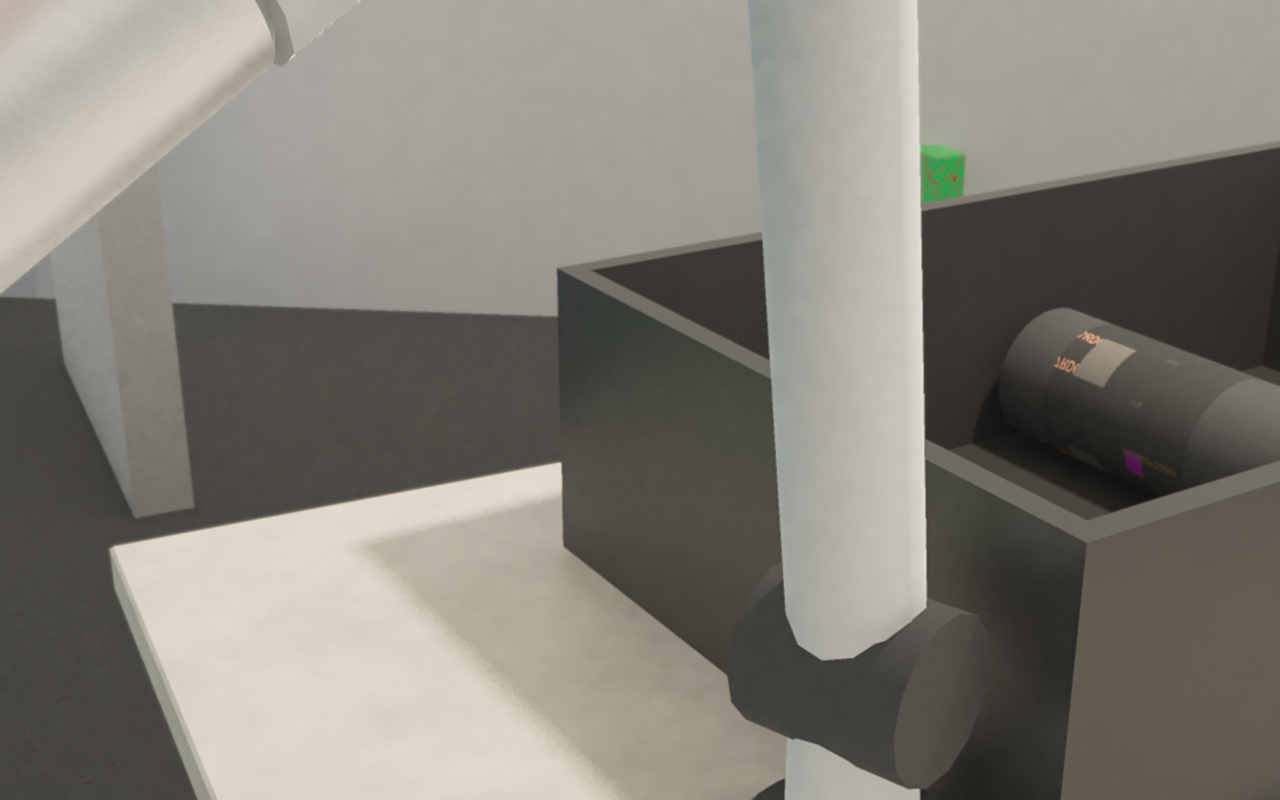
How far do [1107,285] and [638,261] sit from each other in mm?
378

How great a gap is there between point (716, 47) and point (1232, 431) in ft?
8.071

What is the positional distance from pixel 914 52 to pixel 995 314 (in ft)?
1.938

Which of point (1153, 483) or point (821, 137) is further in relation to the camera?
point (1153, 483)

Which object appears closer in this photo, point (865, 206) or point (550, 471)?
point (865, 206)

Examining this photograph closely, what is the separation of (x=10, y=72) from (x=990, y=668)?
50.1 centimetres

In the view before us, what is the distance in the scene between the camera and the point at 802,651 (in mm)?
631

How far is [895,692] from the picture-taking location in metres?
0.606

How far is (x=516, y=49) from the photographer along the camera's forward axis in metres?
3.358

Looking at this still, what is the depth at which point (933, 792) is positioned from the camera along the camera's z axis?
724 millimetres

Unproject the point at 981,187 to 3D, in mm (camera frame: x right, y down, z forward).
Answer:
(673, -419, 3347)

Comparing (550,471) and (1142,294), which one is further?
(1142,294)

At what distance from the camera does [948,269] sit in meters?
1.067

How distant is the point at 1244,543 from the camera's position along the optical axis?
0.664 m

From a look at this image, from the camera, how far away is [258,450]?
2.890m

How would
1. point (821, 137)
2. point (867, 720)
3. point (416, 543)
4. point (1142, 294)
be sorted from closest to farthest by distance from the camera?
point (821, 137) < point (867, 720) < point (416, 543) < point (1142, 294)

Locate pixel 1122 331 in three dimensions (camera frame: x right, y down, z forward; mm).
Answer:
(304, -43, 1071)

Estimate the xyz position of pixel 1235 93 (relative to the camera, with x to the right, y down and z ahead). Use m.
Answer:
(1.131, -0.582, 3.223)

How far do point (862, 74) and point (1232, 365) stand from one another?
0.817 metres

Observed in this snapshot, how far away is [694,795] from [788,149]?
34.1 centimetres

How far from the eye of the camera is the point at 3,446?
2.910 metres

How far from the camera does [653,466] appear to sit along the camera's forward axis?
2.891ft

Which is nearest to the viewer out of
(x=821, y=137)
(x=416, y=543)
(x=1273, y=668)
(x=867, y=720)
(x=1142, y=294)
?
(x=821, y=137)
